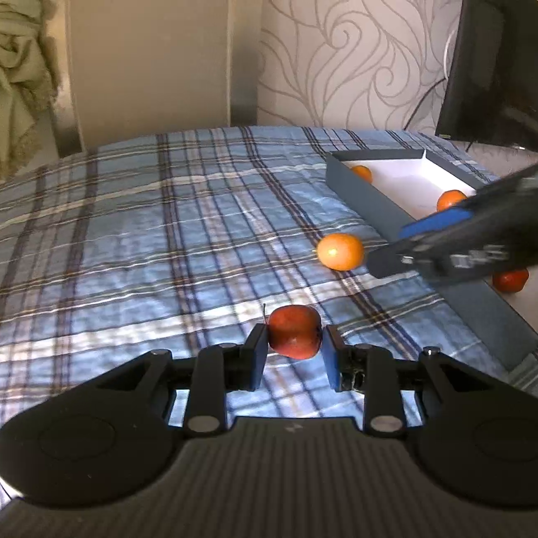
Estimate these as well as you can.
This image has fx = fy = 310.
> If a robot asked for the rightmost of the round orange located at <338, 251> and the black TV picked the round orange located at <338, 251>, did it make a mistake?
yes
> With a gradient filter shading the upper part of the frame, which of the black TV or the red fruit located at <295, 325> receives heavier shading?
the black TV
> Pulled directly away from the camera, would the black TV lead the way ahead of the round orange located at <338, 251>?
yes
> If this photo were flipped horizontally, which side of the black TV would the round orange located at <338, 251> appear on, right or left?
right
> Does a band rising from the image's bottom edge touch the red fruit located at <295, 325> before it touches the black TV?
yes
